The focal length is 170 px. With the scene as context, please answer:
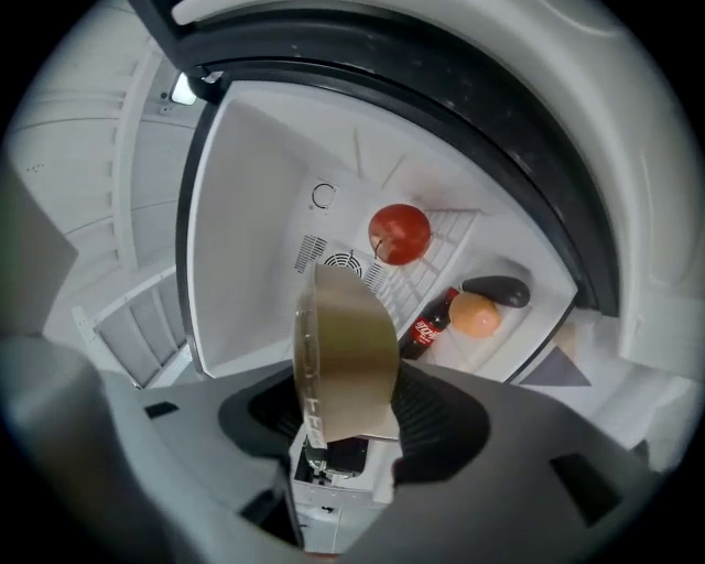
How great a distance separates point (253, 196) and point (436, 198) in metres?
0.218

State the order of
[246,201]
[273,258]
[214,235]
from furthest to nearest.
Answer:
[273,258], [246,201], [214,235]

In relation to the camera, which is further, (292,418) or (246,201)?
(246,201)

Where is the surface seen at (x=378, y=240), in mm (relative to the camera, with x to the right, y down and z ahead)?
(33, -48, 204)

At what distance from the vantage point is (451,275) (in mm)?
310

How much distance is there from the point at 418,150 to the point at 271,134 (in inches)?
6.17

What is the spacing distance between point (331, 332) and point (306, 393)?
0.029m

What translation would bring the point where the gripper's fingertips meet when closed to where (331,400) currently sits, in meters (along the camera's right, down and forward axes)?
(-0.002, 0.000, -0.044)

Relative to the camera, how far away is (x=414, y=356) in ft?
1.114

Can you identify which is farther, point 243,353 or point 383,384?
point 243,353

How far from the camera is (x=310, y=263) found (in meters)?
0.337

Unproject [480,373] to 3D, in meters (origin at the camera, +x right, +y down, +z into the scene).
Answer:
(0.207, 0.153, 0.207)

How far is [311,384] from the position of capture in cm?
6.1

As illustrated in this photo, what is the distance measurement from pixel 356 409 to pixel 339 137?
0.197 m

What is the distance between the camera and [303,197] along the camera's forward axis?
28.8cm

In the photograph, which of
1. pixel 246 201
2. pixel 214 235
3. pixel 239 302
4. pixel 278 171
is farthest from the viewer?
pixel 239 302

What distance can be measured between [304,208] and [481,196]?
282mm

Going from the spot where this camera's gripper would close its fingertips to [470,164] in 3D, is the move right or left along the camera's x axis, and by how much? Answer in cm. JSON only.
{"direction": "right", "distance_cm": 7.8}

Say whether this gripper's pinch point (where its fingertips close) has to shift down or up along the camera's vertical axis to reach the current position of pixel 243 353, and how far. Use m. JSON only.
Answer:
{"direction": "down", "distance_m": 0.087}

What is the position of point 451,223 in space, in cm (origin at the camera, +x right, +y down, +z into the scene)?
(11.3, -6.4, 16.8)

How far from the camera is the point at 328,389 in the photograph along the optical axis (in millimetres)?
62

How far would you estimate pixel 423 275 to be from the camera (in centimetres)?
19.1

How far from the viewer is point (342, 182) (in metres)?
0.271

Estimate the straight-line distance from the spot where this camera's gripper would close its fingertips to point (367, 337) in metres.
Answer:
0.046

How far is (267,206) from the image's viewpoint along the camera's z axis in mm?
215

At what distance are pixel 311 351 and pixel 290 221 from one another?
0.296 meters
